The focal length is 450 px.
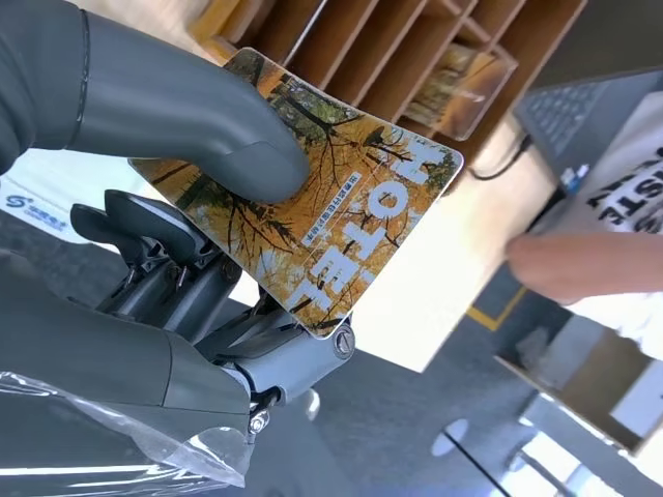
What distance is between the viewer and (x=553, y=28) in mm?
277

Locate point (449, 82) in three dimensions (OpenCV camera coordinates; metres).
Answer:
(0.070, -0.099, 0.273)

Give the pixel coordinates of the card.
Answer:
[327, 206]

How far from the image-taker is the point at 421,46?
10.52 inches

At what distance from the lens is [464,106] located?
27.0 cm

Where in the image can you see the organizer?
(380, 51)

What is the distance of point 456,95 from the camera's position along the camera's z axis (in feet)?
0.886

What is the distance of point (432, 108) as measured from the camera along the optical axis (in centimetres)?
27.6

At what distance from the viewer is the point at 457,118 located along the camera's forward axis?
0.898 feet

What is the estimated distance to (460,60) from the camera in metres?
0.270

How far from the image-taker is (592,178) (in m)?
0.660
